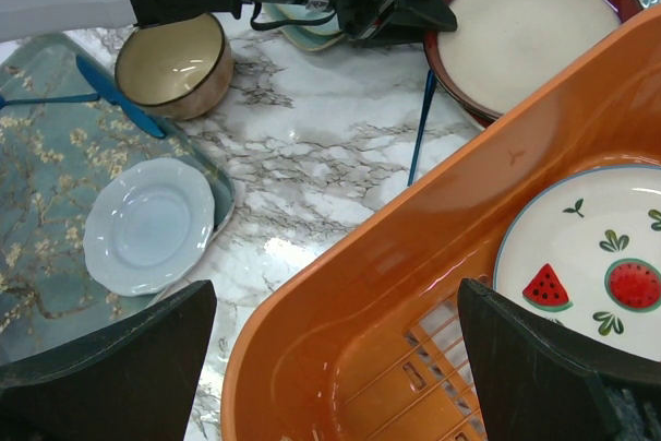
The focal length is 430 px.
Question: gripper has to go right for the cream-and-pink plate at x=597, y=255? (Y/N)
Answer: Y.

Question: Determine how far the end effector tips are from the plastic bin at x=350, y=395.
Answer: I estimate 8.8 inches.

Question: Is the gripper going to be short of the cream-and-pink plate even after moving 9.8 inches in the direction it points? (Y/N)
Answer: N.

